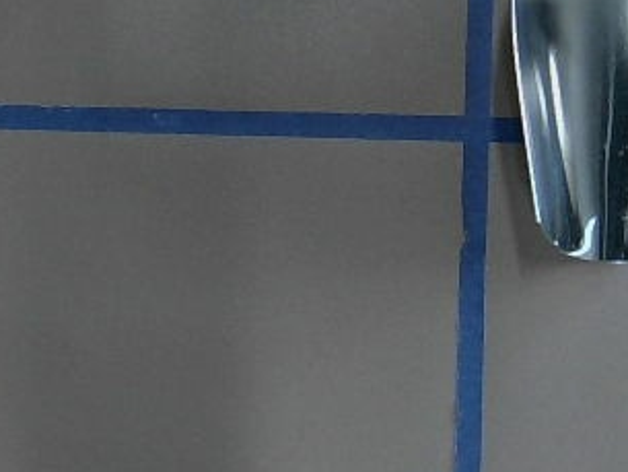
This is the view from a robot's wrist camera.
- I want to know how far pixel (7, 215) is from the camera.
- 0.371 m
- Judging from the image, how far is pixel (36, 73) from pixel (365, 34)?
- 0.132 m
- please estimate depth for pixel (365, 34)
- 0.375 m
- How far does pixel (577, 229) sit from pixel (196, 330)?
- 0.149 m
- What is the true 3D distance from pixel (7, 215) to pixel (377, 79)?
- 0.156 m
- In this photo, does pixel (196, 330) lie less than 0.47 m from the point the shot was taken from? (yes/no)
- yes
- Need depth of pixel (36, 73) from the camera.
- 0.373 m
- What is the depth value of pixel (377, 79)?
- 0.375 m
